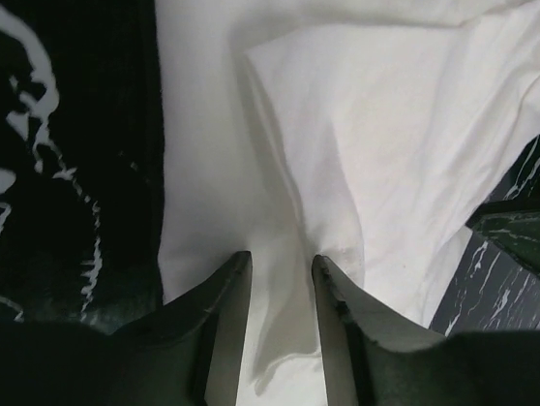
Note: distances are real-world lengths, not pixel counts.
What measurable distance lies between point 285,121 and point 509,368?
0.112 metres

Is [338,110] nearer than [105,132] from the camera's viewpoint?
No

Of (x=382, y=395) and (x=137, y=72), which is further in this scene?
(x=137, y=72)

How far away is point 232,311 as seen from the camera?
4.45 inches

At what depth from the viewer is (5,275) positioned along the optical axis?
104mm

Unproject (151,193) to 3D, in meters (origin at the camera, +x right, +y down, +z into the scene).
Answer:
(-0.037, -0.003, 0.119)

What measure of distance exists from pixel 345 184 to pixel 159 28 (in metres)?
0.095

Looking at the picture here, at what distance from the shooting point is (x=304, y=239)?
0.162 metres

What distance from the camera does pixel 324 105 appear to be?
5.55 inches

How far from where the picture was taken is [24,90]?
0.090m

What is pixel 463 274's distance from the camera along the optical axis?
310 millimetres

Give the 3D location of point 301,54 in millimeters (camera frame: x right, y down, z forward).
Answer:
(11, -50, 128)

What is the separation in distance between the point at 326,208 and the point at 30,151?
0.351 feet

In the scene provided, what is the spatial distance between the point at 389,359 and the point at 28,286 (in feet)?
0.342

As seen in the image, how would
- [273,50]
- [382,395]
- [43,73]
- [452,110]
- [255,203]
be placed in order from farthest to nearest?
1. [452,110]
2. [255,203]
3. [273,50]
4. [43,73]
5. [382,395]

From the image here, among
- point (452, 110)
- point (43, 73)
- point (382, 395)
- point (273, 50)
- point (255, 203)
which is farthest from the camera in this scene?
point (452, 110)

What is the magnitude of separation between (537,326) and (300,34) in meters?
0.746

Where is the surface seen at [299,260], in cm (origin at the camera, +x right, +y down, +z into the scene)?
(1.3, 2.5, 16.6)

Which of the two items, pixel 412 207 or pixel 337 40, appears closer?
pixel 337 40

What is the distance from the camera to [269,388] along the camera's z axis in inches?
7.34

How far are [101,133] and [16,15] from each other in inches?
1.20

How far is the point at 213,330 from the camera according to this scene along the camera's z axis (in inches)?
3.34

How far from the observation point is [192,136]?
118 millimetres
